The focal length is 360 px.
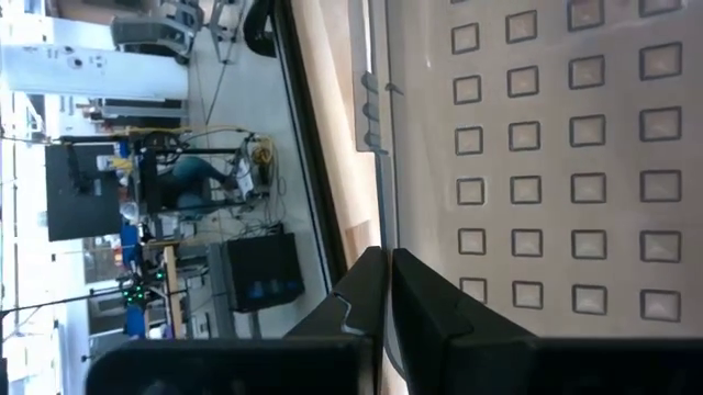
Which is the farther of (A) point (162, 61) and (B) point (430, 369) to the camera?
(A) point (162, 61)

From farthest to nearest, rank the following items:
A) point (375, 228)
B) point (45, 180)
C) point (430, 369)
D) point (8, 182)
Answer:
point (8, 182) > point (45, 180) > point (375, 228) > point (430, 369)

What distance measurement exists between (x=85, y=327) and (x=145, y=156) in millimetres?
2078

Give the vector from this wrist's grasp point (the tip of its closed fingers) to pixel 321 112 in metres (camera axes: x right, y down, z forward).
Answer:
(-0.041, -0.102, 0.225)

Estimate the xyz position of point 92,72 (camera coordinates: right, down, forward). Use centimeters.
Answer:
(-297.1, -145.3, 399.0)

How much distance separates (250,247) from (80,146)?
1.398m

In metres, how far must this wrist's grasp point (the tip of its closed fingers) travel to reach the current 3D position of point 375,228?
0.168

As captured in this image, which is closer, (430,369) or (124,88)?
(430,369)

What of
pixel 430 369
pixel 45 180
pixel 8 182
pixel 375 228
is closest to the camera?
pixel 430 369

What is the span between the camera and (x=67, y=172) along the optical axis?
242.6 centimetres

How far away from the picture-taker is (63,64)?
3850 mm

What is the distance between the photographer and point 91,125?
4.173 m

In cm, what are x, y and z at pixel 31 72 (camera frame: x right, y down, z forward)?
(-339.5, -134.5, 369.8)

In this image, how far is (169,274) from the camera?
2598 millimetres

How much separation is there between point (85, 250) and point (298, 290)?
2.538 metres

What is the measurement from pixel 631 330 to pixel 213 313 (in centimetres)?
302.7

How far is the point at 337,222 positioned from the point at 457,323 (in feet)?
0.867

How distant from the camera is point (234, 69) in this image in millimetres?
3276

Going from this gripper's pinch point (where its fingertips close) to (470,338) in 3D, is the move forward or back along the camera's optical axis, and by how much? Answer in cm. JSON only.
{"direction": "back", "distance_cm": 5.3}

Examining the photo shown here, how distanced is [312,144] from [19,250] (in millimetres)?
4412

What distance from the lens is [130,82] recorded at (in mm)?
4170

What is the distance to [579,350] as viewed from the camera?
35 millimetres

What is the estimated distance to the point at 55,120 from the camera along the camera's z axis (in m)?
3.997

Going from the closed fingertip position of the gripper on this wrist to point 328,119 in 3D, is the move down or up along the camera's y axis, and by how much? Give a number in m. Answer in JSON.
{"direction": "up", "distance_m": 0.094}

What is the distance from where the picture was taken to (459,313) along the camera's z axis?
0.066m

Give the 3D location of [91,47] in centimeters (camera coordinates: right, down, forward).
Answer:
(-295.2, -172.2, 394.8)

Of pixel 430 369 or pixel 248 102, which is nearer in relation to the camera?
pixel 430 369
